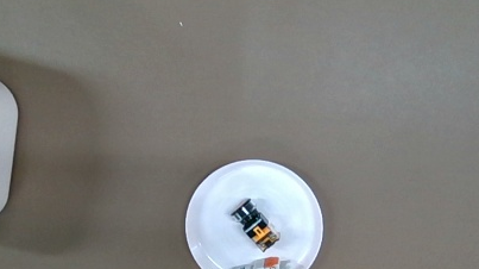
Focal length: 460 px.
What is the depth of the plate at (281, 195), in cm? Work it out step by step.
Real size ≈ 18.4 cm
Edges: (186, 226), (322, 226)
Size in pixels = 322 − 186 = 136 px
Distance from the camera = focal length × real size / size in pixels = 460 × 18.4 / 136 = 62.2 cm
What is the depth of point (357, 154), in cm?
61.1
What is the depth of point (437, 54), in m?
0.584
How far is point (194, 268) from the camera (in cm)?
64.7
